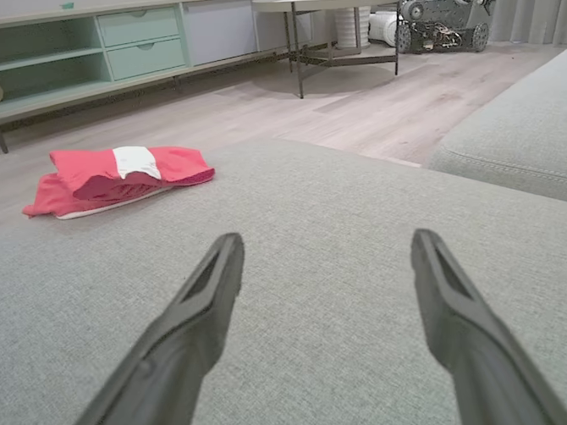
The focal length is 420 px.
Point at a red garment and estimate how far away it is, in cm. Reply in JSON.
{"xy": [104, 179], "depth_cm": 38.5}
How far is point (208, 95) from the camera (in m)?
2.336
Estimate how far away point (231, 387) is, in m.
0.214
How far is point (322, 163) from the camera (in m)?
0.479
